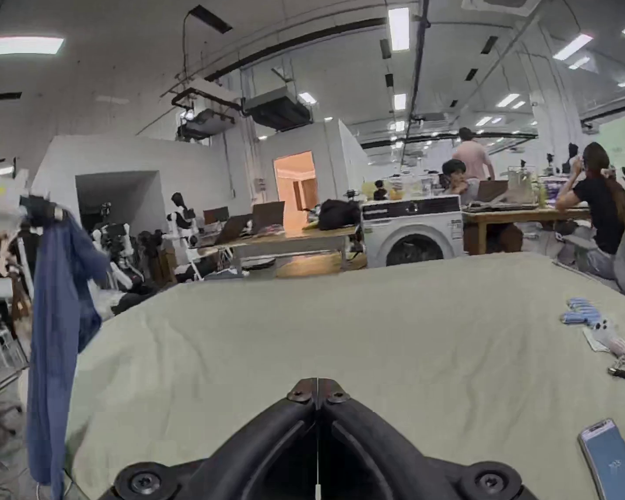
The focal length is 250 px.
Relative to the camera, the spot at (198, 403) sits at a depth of 0.371 m.
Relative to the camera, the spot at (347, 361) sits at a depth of 0.459 m.
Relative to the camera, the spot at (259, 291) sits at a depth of 1.048 m.
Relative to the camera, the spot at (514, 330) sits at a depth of 0.404 m.
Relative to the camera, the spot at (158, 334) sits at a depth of 0.693 m.
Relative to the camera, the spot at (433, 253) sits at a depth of 1.355 m.
